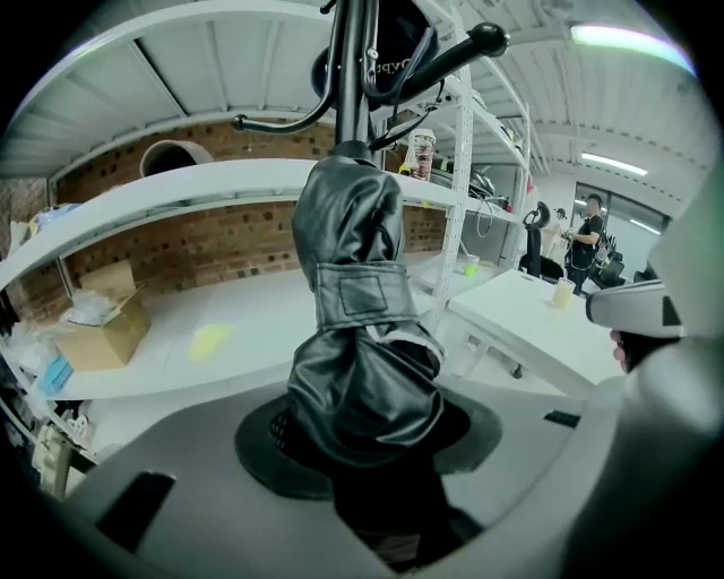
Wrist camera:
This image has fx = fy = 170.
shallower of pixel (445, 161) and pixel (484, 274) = Pixel (445, 161).
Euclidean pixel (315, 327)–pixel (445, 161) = 107 cm.
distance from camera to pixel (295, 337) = 47 cm.
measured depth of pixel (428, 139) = 43 cm.
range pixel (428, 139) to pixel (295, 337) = 74 cm.
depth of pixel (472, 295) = 40 cm.
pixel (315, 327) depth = 52 cm.
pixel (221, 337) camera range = 41 cm.
